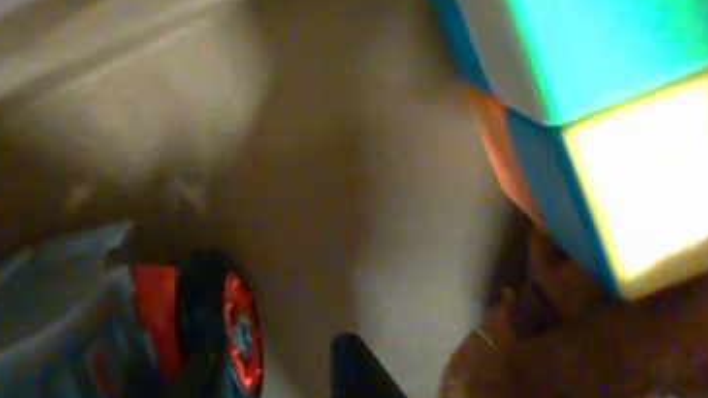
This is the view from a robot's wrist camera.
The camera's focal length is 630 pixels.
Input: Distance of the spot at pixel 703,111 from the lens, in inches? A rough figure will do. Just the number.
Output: 3
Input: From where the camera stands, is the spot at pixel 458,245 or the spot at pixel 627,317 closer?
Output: spot at pixel 627,317
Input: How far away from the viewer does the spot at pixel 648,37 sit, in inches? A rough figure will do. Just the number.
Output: 3
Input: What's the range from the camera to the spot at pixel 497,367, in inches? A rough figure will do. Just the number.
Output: 4
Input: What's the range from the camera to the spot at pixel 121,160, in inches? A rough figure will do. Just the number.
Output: 5
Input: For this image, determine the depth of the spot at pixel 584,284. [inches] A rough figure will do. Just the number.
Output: 4
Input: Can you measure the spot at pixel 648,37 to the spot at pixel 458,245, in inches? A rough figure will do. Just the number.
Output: 3
